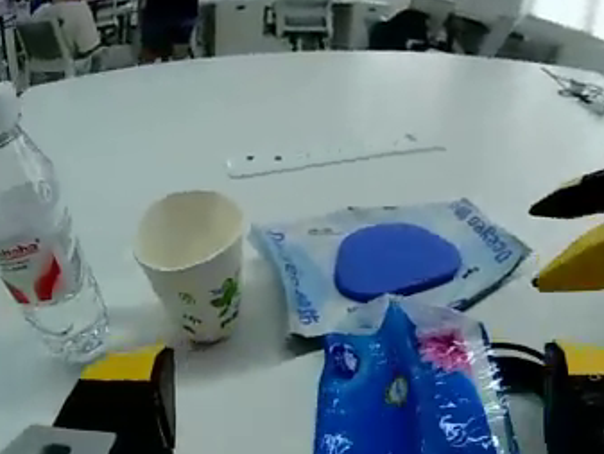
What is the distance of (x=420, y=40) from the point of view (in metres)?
2.294

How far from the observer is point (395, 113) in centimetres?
58.6

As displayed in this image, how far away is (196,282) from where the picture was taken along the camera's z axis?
0.644 feet

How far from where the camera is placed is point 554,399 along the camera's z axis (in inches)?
3.03

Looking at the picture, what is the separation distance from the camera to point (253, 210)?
36.4 centimetres

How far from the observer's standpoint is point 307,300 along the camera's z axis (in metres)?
0.258

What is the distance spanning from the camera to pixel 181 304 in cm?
20.8

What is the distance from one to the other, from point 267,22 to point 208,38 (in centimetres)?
50.6

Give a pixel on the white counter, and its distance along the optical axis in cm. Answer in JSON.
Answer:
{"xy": [328, 97], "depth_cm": 63.2}

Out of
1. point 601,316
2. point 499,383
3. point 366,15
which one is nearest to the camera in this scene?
point 499,383

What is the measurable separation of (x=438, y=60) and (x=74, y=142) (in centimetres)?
95.5

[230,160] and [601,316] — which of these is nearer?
[601,316]

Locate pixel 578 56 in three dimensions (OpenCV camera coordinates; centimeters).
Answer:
(180.0, -109.6, 182.8)

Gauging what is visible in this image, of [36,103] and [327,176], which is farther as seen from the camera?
[36,103]

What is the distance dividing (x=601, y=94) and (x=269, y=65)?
37.58 inches

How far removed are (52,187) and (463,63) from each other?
3.660 feet

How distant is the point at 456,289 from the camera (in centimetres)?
27.5

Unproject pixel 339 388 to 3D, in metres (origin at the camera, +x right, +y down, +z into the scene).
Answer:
(0.020, 0.095, 0.209)
